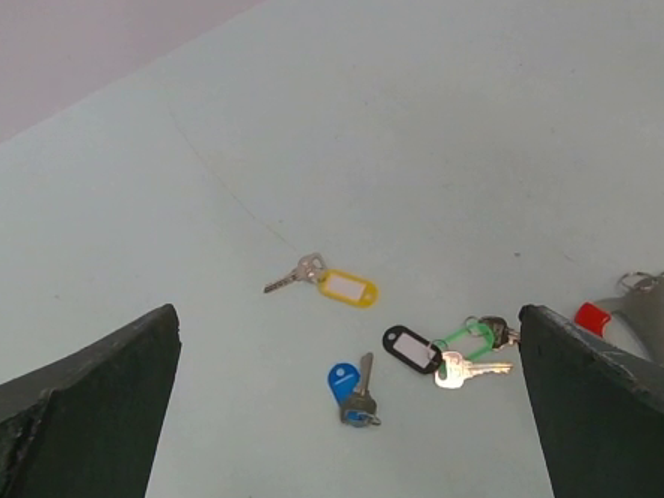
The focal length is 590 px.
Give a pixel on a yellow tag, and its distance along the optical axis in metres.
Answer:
(344,286), 0.452 metres

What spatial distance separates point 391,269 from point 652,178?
0.728 feet

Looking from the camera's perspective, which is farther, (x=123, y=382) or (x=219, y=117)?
(x=219, y=117)

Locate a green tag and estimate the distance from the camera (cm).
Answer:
(470, 329), 41.0 cm

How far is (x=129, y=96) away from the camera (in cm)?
63.7

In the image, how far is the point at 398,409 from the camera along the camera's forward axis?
39.2cm

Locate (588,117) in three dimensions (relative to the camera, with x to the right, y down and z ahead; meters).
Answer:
(0.224, -0.115, 0.501)

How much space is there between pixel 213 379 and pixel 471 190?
0.833 ft

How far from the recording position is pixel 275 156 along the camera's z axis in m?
0.546

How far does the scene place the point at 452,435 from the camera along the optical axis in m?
0.376

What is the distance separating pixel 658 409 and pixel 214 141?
20.97 inches

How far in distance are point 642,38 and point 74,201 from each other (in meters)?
0.564

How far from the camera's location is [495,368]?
39.3 centimetres

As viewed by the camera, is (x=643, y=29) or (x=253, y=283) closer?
(x=253, y=283)

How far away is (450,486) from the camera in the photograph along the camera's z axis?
35.9 cm

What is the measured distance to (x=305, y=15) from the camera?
2.159 ft

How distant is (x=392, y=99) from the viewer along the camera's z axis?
0.559 meters

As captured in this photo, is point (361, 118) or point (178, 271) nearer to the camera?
point (178, 271)

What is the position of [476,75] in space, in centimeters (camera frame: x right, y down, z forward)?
(13.9, -16.7, 55.6)

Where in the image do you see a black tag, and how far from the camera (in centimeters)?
[413, 347], 40.8 centimeters
